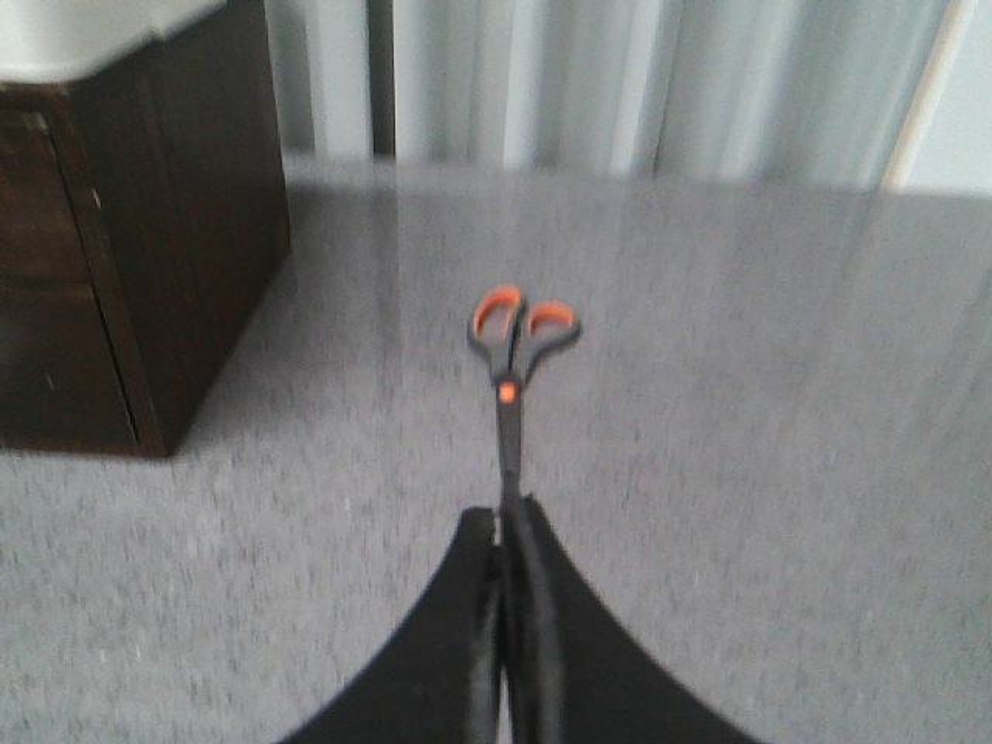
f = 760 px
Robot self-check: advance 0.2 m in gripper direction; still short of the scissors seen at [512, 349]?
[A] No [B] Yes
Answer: [B]
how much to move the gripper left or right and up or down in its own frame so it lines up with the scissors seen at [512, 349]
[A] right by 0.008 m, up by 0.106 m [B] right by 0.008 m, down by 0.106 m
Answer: [B]
